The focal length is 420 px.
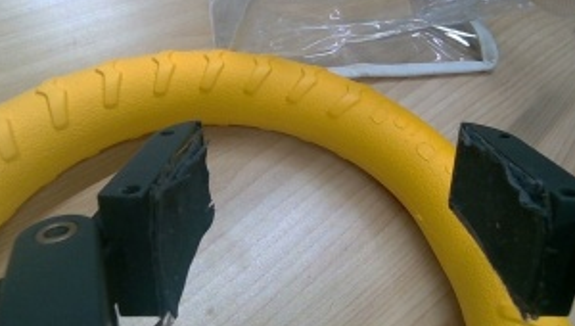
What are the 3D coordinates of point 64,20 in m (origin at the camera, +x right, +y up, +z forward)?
(-0.144, 0.092, 0.272)

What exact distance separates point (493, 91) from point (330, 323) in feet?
0.665

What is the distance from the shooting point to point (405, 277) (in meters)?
0.208

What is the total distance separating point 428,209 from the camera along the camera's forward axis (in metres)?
0.198

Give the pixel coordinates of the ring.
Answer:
(215, 79)

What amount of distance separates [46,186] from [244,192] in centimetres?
9.6

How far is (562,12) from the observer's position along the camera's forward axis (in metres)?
0.195

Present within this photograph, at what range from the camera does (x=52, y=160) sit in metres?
0.191

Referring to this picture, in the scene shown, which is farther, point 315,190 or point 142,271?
point 315,190

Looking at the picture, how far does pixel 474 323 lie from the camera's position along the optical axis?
0.175 m

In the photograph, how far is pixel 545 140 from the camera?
271 millimetres

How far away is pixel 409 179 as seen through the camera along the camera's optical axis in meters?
0.205

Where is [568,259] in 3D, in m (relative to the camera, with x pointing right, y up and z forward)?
(0.051, -0.018, 0.074)

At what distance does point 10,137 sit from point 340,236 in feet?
0.516

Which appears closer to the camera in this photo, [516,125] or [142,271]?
[142,271]

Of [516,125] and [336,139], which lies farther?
[516,125]

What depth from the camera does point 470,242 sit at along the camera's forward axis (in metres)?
0.182

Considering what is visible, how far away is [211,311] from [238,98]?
0.341 ft
